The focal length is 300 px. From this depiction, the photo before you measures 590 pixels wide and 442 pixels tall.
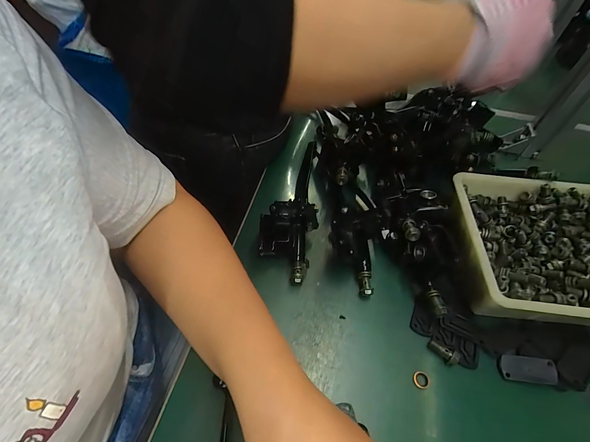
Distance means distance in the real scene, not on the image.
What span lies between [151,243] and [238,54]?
168mm

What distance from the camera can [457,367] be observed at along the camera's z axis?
305mm

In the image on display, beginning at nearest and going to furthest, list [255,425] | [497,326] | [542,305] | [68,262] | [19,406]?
[19,406] → [68,262] → [255,425] → [542,305] → [497,326]

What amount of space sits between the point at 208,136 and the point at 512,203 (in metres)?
0.390

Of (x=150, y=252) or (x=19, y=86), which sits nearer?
(x=19, y=86)

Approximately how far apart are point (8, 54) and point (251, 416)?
21.9 centimetres

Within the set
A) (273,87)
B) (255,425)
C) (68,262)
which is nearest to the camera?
(68,262)

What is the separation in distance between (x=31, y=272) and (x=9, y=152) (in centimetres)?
5.4

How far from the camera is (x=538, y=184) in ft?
1.189

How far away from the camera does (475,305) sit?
0.326 meters

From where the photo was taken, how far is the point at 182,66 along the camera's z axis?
11.00 inches

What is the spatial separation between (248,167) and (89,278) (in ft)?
0.973

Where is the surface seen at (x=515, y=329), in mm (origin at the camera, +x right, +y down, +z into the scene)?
(237, 116, 321)

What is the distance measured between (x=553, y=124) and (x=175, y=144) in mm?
541

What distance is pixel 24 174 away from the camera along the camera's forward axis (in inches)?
5.35

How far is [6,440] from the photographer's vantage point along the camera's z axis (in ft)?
0.401

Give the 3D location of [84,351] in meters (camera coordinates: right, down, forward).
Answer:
(-0.105, 0.065, 0.149)

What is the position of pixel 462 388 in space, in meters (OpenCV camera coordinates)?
(0.167, 0.167, 0.299)

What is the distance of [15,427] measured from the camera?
124 millimetres

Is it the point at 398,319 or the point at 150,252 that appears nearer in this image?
the point at 150,252

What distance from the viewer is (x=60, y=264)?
0.146 m

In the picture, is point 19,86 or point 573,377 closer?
point 19,86

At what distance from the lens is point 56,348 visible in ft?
0.447
